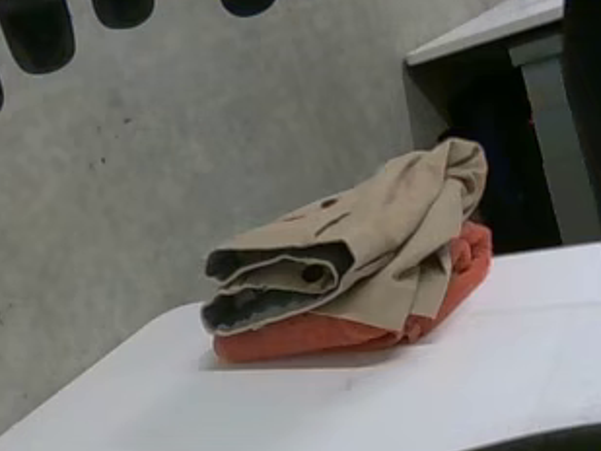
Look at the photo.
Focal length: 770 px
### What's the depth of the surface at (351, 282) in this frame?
around 59.2 cm

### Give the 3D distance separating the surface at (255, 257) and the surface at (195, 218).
around 45.9 cm

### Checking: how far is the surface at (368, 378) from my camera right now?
around 60.0 cm

